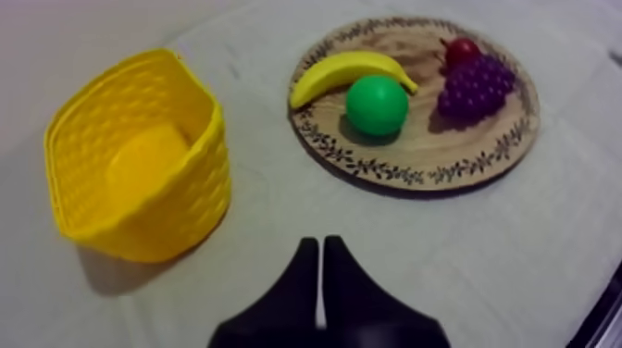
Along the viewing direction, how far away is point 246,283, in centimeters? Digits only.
32.8
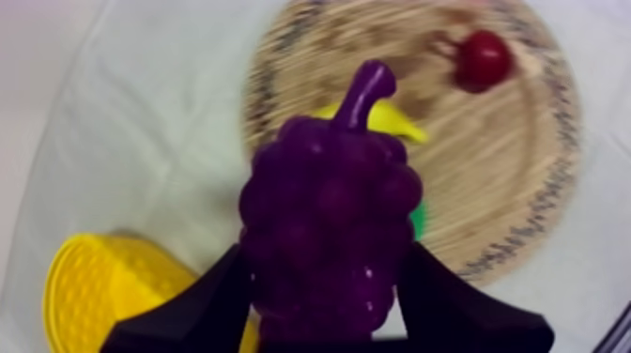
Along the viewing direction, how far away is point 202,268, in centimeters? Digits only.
37.0
